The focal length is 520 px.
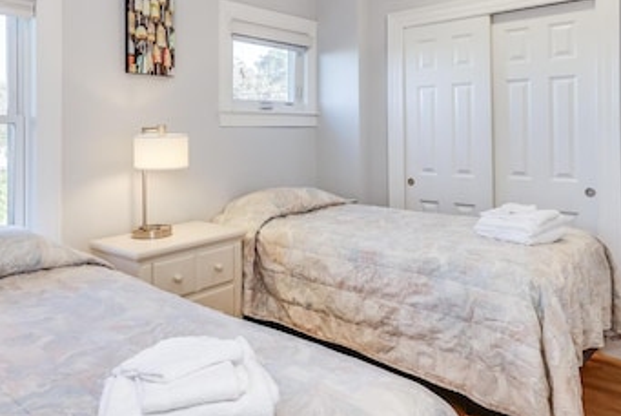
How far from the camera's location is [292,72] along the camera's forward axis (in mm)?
3956

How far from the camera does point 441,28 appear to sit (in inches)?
136

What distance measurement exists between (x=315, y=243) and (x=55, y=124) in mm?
1434

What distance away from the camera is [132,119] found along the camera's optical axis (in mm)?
2786

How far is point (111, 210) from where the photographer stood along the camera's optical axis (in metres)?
2.75

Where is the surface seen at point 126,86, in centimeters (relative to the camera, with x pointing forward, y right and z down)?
(273, -101, -67)

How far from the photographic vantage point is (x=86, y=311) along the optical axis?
62.6 inches

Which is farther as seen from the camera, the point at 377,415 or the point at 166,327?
the point at 166,327

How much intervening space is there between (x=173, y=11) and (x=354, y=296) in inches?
74.9

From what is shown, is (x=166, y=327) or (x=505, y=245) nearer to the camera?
(x=166, y=327)

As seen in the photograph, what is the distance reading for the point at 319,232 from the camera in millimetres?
2828

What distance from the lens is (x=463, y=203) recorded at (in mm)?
3548

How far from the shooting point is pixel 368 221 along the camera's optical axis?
305 centimetres

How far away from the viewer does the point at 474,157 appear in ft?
11.3

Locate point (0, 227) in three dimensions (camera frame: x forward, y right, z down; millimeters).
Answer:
(2016, -1234, 72)

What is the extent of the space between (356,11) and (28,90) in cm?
233

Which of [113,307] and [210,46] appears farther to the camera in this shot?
[210,46]

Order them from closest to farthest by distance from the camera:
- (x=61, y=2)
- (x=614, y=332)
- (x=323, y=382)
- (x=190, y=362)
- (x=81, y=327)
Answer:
(x=190, y=362) → (x=323, y=382) → (x=81, y=327) → (x=61, y=2) → (x=614, y=332)

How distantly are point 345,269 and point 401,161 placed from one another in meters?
1.39

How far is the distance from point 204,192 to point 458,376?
1766mm

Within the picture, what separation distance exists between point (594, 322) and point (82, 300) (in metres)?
2.17

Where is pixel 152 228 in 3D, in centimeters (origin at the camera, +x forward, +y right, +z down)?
(272, -84, 10)

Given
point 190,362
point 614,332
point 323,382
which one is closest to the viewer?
point 190,362
